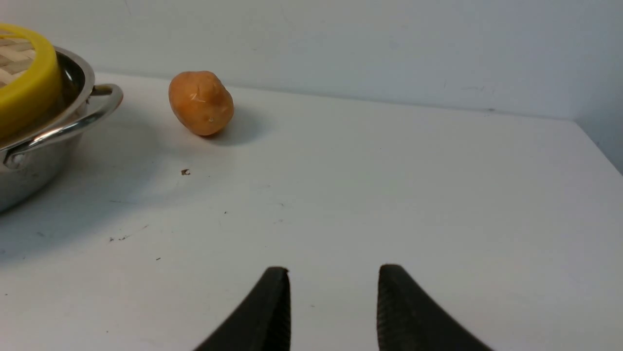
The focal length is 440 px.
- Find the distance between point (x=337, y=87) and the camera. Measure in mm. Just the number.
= 577
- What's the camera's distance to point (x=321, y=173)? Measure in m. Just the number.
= 0.434
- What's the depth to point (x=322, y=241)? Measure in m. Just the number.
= 0.354
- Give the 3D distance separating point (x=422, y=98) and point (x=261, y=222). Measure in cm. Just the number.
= 31.0
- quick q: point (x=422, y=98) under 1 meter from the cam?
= yep
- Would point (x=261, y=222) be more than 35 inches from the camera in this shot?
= nope
